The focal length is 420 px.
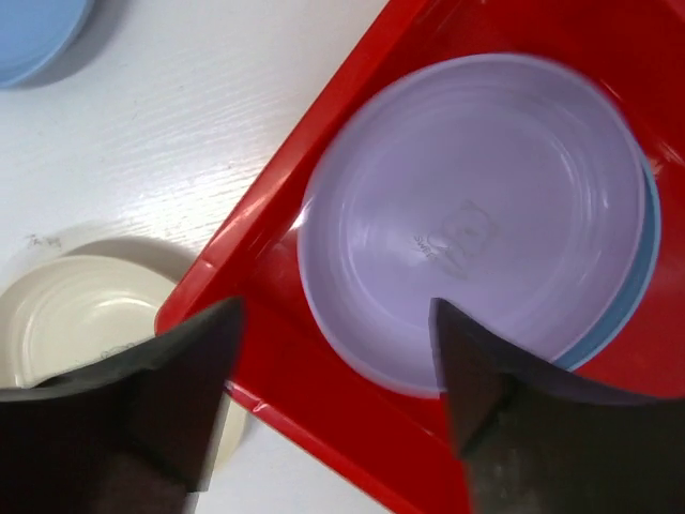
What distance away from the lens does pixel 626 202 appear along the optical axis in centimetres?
23.6

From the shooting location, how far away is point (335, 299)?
235 mm

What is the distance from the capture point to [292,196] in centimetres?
23.2

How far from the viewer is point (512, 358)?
0.297 feet

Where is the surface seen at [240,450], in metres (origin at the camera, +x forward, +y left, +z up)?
(0.340, 0.091, -0.160)

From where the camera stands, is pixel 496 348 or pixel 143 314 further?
pixel 143 314

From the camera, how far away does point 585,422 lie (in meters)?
0.050

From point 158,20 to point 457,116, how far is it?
0.642 feet

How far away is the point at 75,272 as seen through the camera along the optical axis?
12.02 inches

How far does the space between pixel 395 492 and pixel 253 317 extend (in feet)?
0.456

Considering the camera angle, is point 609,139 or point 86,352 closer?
point 609,139

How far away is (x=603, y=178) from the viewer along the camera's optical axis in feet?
0.776

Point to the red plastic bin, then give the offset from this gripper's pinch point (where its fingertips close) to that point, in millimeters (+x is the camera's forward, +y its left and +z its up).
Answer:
(310,413), offset (100, 19, -76)

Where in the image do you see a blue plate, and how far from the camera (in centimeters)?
(644, 272), 24.2 centimeters

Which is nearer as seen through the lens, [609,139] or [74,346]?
[609,139]

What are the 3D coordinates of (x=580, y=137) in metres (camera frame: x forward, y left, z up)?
(0.233, -0.128, 0.065)

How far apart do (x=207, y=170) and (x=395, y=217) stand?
0.437ft

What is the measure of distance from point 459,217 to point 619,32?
0.122m

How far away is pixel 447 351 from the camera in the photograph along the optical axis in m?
0.123
